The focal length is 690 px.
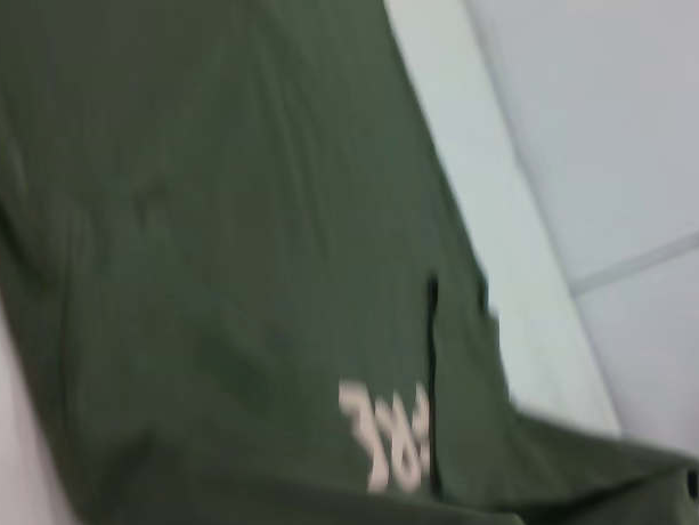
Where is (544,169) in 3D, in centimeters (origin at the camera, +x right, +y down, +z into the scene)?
(26.4, -12.6, 95.1)

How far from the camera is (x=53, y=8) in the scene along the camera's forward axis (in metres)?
0.312

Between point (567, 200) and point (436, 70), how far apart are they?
271mm

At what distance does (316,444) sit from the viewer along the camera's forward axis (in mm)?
345

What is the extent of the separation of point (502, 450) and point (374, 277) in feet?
0.573

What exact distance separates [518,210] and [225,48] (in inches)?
20.74

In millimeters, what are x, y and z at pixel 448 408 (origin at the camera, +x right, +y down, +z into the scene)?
(69, 102, 488)

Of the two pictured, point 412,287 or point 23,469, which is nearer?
point 23,469

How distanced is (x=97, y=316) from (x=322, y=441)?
14.1 cm

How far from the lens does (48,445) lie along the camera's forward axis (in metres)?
0.236

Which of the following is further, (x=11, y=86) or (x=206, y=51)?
(x=206, y=51)

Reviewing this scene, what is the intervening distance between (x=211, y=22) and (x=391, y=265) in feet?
0.667

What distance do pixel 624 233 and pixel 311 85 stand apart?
0.544m

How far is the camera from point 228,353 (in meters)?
0.314

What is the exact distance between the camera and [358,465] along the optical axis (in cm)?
37.0

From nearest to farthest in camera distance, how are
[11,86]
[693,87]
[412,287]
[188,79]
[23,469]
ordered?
[23,469] < [11,86] < [188,79] < [412,287] < [693,87]

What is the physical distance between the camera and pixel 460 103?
2.716ft

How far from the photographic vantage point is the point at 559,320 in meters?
0.829

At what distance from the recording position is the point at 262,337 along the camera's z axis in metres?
0.341

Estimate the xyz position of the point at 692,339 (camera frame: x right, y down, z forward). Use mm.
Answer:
(409, 92, 842)

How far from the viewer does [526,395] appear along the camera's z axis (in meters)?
0.636

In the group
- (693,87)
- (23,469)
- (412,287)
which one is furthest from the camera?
(693,87)

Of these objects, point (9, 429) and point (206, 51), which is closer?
point (9, 429)
